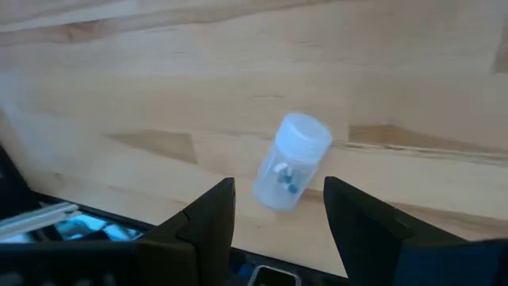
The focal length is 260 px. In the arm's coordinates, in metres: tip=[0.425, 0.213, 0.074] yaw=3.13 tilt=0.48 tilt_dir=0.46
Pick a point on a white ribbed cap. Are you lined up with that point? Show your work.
White ribbed cap: at (304, 136)
Going straight down, the gripper lands at: (323, 117)
Gap right in the image ≈ -0.009 m
Gap up in the image ≈ -0.013 m
Image right, in the arm's axes = (cos(yaw), sin(yaw)) = (cos(3.13), sin(3.13)) = (-1.000, 0.012)
Image up, in the arm's axes = (-sin(yaw), cos(yaw)) = (-0.012, -1.000)
Move = gap right * image right + gap up * image up = -0.009 * (-1.000, 0.012) + (-0.013) * (-0.012, -1.000) = (0.009, 0.013) m
New position = tip + move = (0.425, 0.213) + (0.009, 0.013) = (0.434, 0.226) m
Distance to move = sqrt(0.009^2 + 0.013^2) = 0.016 m
Lined up (within 0.02 m)? 0.016 < 0.02, so yes
